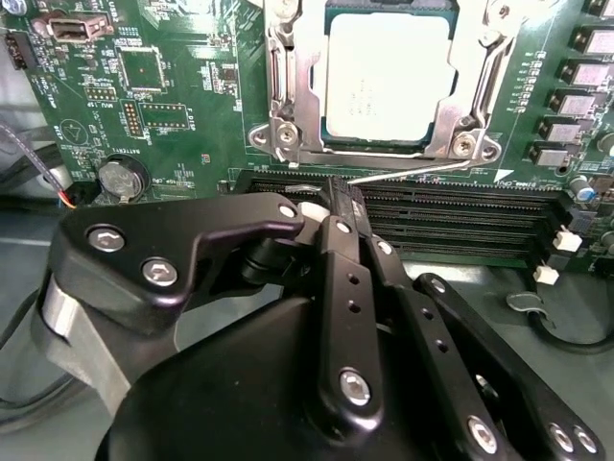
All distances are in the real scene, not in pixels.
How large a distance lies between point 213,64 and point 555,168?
14.3 centimetres

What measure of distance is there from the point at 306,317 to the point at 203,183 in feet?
0.366

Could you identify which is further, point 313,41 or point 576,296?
point 576,296

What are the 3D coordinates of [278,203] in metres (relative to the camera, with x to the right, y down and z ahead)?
(-0.008, -0.008, 0.116)

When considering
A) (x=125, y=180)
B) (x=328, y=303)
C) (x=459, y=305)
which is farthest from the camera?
(x=125, y=180)

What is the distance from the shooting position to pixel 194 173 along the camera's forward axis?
17.5cm

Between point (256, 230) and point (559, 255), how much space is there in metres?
0.133

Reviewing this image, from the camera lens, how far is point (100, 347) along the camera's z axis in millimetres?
67

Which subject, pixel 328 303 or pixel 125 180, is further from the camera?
pixel 125 180

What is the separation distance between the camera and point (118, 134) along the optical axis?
0.546ft

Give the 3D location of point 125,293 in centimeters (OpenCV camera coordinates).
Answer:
(-3.2, 1.2, 6.7)

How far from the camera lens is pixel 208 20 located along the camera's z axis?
13.3 cm

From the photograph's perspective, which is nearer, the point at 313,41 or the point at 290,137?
the point at 313,41

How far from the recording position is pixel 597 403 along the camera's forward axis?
0.469 ft

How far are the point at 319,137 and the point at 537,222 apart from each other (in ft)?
0.340

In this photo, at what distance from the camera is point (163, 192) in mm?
183

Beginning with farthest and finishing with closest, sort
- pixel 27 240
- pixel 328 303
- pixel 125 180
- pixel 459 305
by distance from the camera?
pixel 27 240
pixel 125 180
pixel 459 305
pixel 328 303

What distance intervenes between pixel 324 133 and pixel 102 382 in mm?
114

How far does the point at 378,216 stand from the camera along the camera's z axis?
17.5cm

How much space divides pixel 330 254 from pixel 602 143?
0.399 ft

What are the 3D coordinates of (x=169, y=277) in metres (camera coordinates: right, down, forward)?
(-0.026, 0.009, 0.073)

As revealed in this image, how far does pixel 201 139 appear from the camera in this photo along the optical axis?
163mm

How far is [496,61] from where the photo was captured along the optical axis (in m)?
0.128
